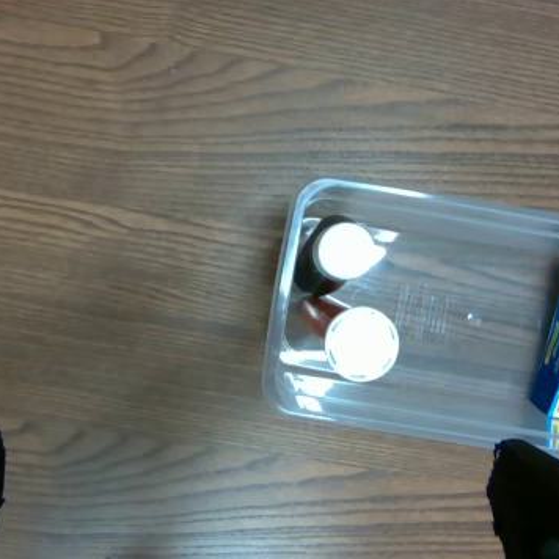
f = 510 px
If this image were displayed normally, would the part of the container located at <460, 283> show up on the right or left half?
Right
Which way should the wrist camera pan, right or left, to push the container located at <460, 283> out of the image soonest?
Left
